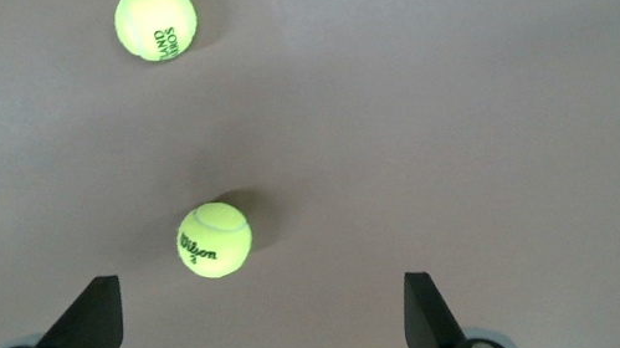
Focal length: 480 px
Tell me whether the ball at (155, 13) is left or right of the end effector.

That's left.

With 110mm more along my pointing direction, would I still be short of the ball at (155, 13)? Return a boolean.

True

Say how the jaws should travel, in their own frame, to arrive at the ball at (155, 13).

It's 99mm to the left, 109mm up and 237mm forward in the gripper's frame.

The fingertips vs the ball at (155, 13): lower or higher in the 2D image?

The fingertips are lower in the 2D image.

